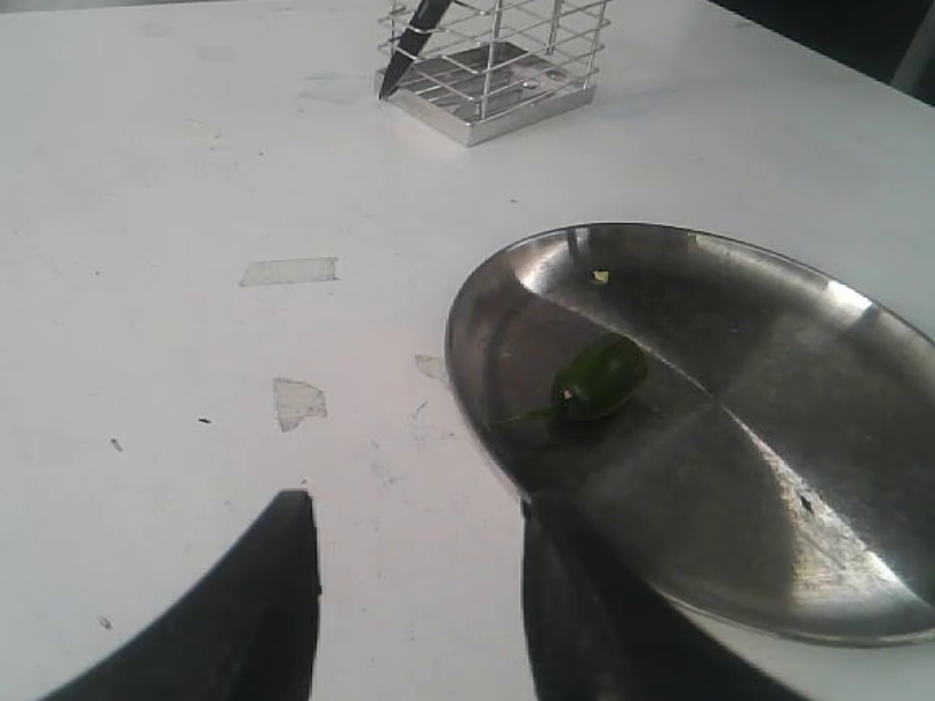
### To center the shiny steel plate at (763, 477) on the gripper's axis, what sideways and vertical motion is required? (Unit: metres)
right 0.15m; down 0.10m

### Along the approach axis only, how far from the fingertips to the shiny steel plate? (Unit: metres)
0.20m

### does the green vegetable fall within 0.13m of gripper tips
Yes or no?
no

